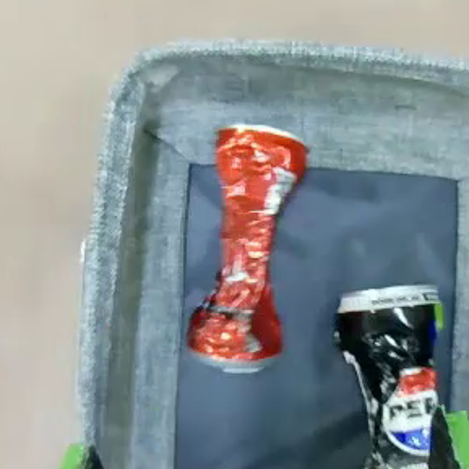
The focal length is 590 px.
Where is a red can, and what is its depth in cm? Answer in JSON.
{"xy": [247, 250], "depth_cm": 29.1}
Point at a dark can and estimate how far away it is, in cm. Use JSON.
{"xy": [393, 409], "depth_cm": 28.6}
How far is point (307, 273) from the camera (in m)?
0.335
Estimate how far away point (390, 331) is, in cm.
28.8
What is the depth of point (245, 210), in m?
0.291
